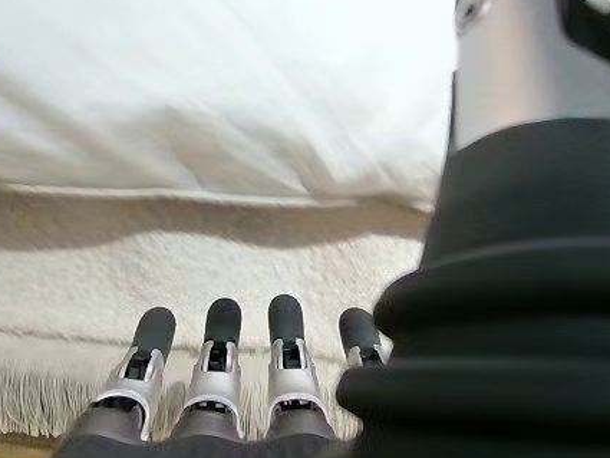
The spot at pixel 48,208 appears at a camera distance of 238 mm.
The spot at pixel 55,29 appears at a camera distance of 183 mm.
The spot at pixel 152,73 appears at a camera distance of 196 mm.
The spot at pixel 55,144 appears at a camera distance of 186 mm.
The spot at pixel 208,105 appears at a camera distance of 205 mm.
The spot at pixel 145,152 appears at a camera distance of 204 mm.
